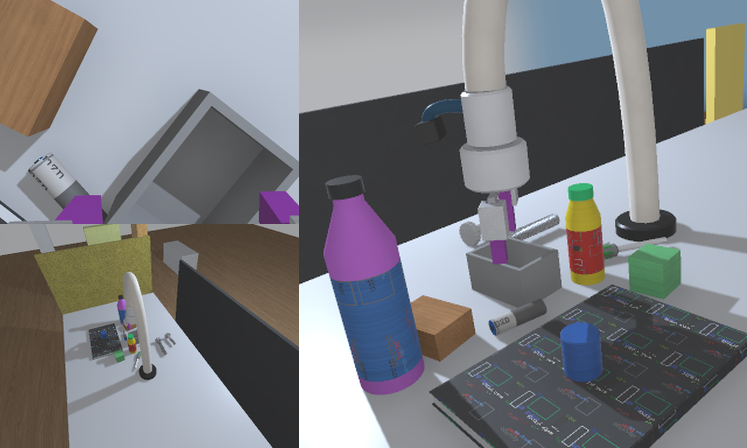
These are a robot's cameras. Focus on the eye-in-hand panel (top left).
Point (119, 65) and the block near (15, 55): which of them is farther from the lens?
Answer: point (119, 65)
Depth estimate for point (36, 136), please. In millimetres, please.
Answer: approx. 206 mm
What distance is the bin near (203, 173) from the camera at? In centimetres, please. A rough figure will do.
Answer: approx. 20 cm
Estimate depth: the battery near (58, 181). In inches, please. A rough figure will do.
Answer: approx. 7 in
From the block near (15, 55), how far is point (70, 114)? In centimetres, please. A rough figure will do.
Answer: approx. 5 cm
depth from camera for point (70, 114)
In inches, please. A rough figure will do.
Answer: approx. 8 in
